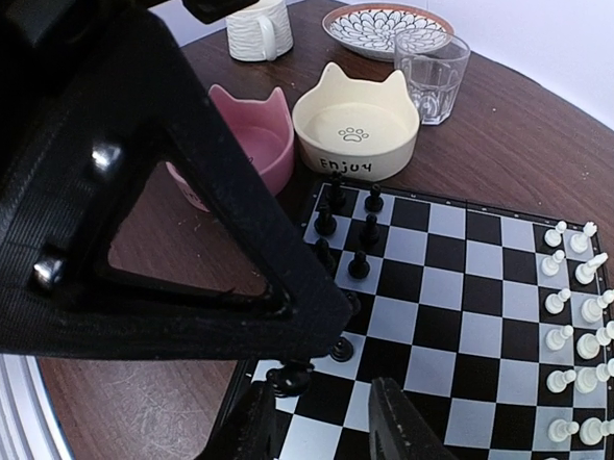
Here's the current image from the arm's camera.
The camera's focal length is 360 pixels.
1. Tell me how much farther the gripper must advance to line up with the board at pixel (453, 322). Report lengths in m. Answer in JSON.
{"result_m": 0.113}
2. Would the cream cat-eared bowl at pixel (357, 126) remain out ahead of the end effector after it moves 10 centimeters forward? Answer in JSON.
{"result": true}
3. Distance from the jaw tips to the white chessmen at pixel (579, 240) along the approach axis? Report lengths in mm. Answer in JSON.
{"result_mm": 154}
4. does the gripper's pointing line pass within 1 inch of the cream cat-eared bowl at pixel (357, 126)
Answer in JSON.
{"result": false}
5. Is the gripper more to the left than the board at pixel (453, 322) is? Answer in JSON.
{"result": true}
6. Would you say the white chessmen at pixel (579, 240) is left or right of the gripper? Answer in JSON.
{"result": "right"}
